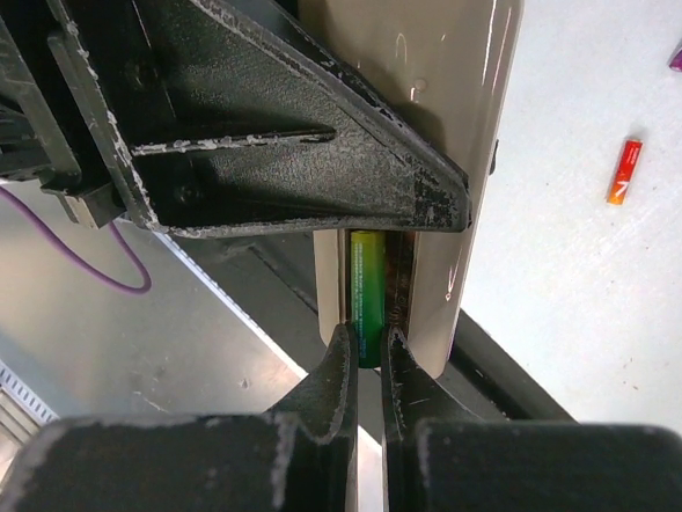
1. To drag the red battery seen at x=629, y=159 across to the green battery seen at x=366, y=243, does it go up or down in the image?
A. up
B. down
B. down
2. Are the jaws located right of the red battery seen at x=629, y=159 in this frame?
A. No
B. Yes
A. No
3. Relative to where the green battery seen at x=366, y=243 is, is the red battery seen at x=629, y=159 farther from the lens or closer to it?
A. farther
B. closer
A. farther
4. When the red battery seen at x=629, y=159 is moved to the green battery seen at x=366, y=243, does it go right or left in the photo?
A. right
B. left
B. left
